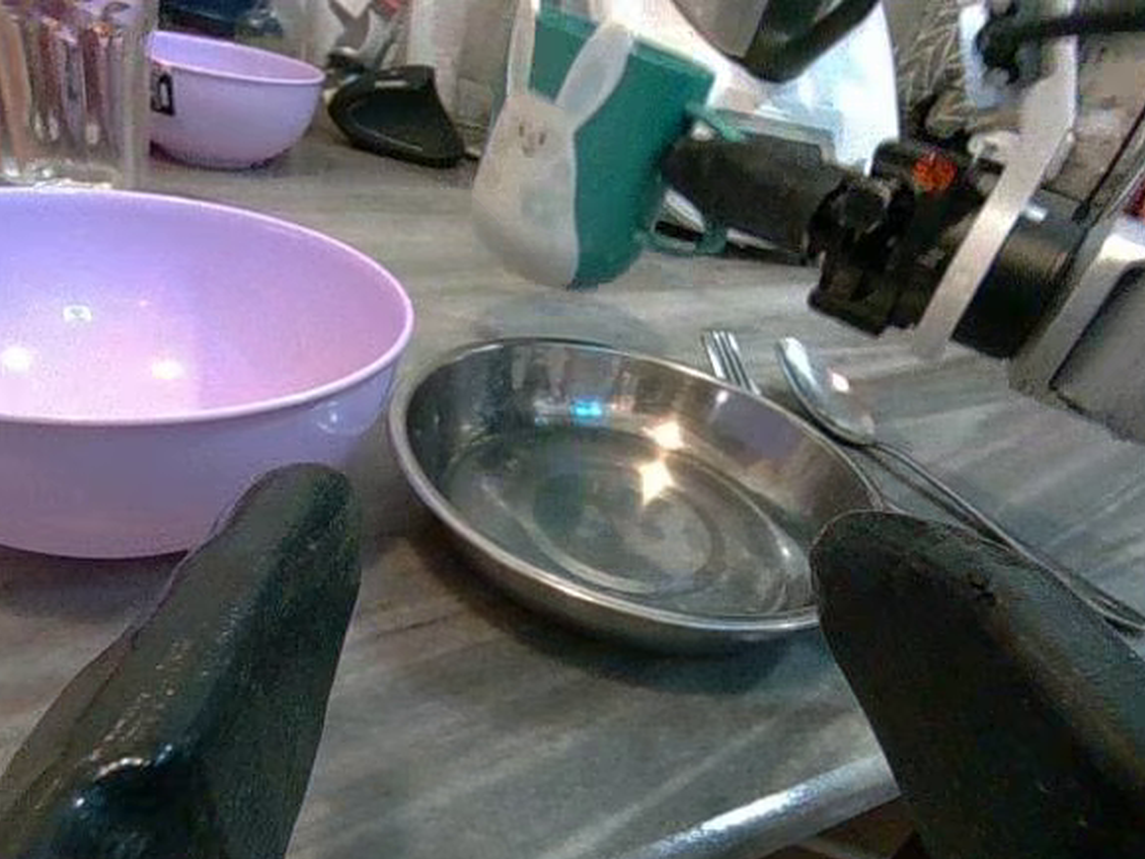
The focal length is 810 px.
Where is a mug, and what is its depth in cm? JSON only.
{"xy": [599, 103], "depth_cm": 27.9}
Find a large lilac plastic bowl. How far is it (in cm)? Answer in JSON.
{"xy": [121, 354], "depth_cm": 24.3}
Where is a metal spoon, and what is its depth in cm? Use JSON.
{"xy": [822, 390], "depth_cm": 36.9}
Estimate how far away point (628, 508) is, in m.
0.268
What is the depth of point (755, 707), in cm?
21.1
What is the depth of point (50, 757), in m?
0.056
